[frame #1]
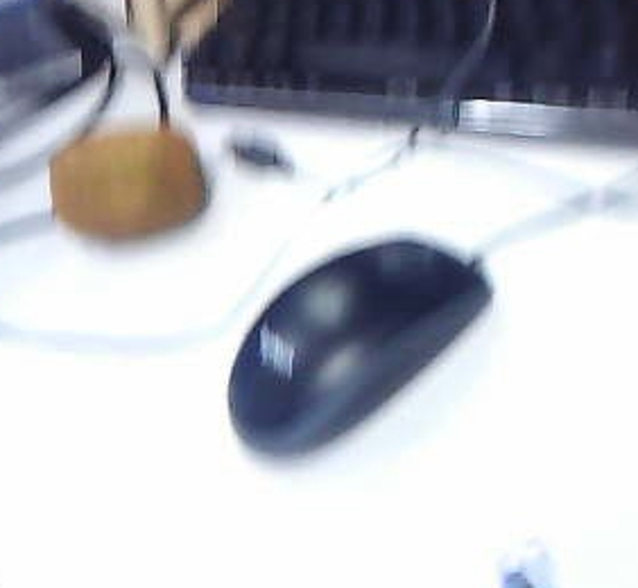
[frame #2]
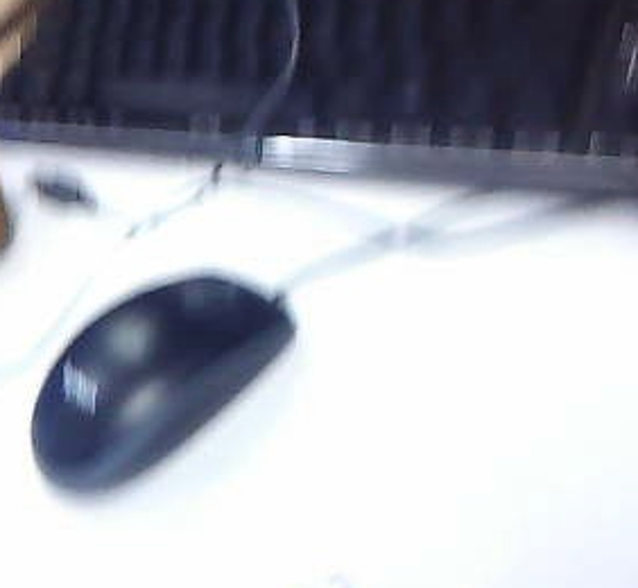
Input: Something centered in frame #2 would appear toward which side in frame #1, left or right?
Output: right
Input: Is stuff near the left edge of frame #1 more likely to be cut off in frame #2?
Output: yes
